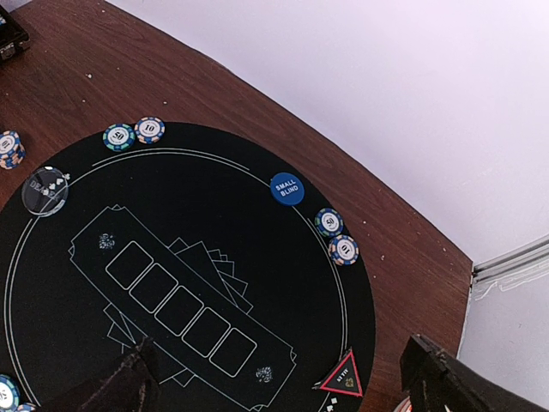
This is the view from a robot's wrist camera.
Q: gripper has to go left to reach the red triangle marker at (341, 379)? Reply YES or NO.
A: NO.
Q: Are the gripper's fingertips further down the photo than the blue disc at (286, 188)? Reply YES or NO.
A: YES.
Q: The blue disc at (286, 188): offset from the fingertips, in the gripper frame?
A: The fingertips will meet the blue disc at (286, 188) after a gripper-frame move of 0.008 metres to the right, 0.049 metres down and 0.300 metres forward.
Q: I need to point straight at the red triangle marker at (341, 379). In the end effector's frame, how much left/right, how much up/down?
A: The in-plane displacement from the gripper axis to the red triangle marker at (341, 379) amounts to 0.071 metres to the right and 0.215 metres down.
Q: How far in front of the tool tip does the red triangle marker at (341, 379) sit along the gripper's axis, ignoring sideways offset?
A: Along the tool axis, the red triangle marker at (341, 379) sits beyond the tool tip by 0.121 metres.
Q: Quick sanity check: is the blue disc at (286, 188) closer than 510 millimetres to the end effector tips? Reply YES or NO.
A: YES.
